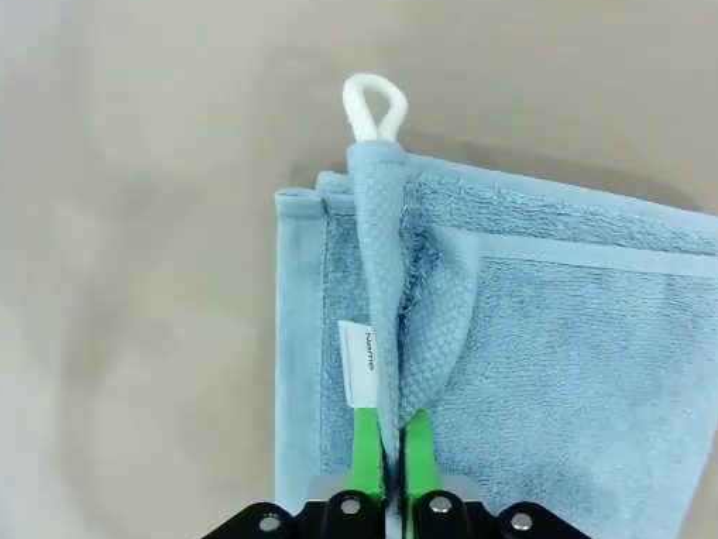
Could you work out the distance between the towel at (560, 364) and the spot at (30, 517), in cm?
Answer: Best guess: 32.9 centimeters.
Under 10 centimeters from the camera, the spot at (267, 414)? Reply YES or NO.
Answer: NO
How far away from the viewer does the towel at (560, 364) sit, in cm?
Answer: Its depth is about 16.1 centimeters.
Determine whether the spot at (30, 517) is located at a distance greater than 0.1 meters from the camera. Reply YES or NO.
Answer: YES
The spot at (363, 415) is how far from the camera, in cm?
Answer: Close to 14.0 centimeters.
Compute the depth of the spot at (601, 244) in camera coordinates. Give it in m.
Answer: Approximately 0.152 meters.
